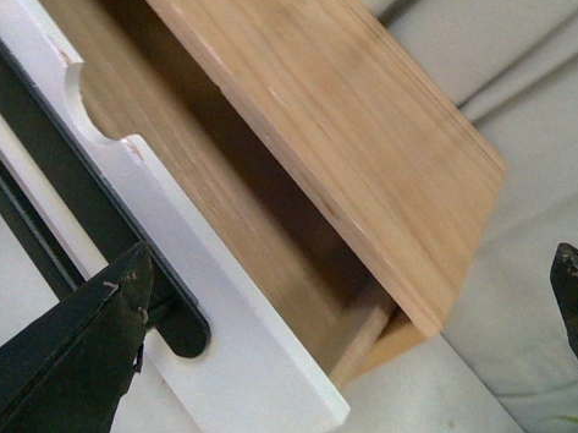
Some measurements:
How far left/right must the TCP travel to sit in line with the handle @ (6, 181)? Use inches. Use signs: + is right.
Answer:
-5
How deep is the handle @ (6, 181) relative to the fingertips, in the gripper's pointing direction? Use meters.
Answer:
0.08
